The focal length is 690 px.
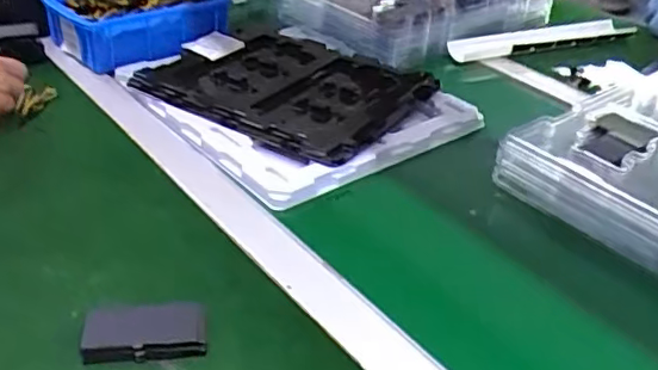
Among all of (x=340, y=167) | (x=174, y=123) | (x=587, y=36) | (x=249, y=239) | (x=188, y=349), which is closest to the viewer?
(x=188, y=349)

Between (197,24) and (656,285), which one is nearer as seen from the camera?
(656,285)

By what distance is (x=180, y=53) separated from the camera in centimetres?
76.3

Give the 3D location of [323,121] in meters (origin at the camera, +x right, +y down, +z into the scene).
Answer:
(-0.005, -0.064, 0.688)

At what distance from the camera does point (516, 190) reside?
24.69 inches

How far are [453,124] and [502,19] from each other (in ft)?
0.982

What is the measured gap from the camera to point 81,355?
1.406 feet

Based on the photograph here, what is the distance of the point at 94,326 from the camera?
1.427 feet

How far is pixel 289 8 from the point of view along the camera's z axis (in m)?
0.930

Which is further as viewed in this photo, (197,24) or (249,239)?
(197,24)

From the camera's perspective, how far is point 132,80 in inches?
28.70

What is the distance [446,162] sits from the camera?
67.3 cm

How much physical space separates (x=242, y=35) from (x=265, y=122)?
0.648 feet

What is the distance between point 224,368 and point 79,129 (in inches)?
13.37

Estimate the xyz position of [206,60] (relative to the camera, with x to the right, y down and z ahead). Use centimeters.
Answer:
(-13.6, -13.9, 76.4)

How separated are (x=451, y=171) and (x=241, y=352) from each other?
0.306m

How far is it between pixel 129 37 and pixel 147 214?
10.82 inches

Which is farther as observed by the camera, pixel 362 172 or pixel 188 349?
pixel 362 172

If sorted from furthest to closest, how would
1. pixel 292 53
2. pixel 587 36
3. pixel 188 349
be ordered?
pixel 587 36
pixel 292 53
pixel 188 349

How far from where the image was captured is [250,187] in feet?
1.972

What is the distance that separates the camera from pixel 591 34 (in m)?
0.930

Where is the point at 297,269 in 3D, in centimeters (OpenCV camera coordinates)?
(-2.4, 6.3, 51.1)

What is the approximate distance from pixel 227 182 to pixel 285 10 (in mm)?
402
